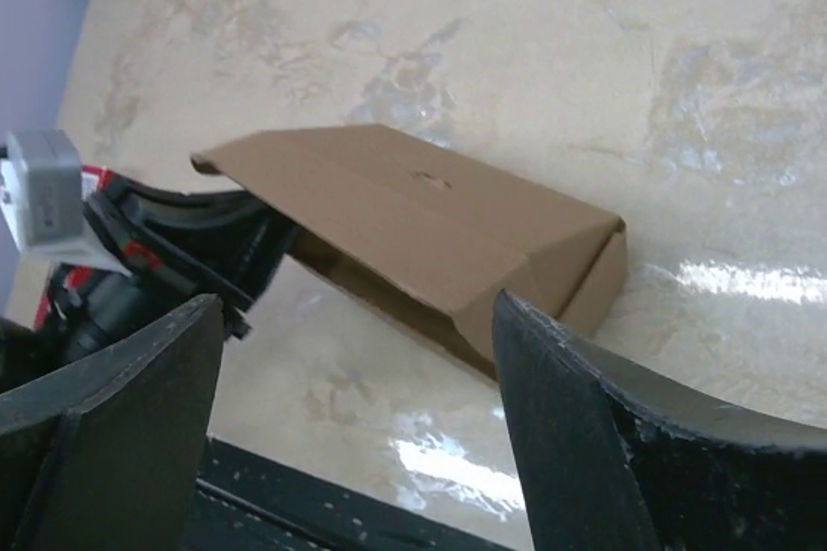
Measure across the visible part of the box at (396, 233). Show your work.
Actual size ≈ 23.2 cm
Endpoints: (194, 155), (603, 314)
Apparent size = √((603 - 194)² + (314 - 155)²) = 439 px
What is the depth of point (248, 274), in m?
0.355
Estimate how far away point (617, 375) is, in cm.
9.0
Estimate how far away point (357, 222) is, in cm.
25.2
